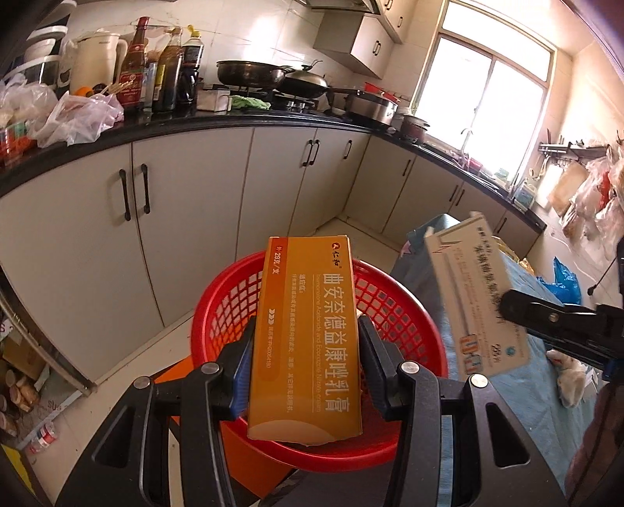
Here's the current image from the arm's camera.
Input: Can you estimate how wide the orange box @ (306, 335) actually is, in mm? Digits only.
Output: 45
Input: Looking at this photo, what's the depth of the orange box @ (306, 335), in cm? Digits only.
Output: 9.9
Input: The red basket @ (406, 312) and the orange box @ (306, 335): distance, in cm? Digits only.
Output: 16.3
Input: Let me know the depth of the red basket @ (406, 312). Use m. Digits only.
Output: 0.226
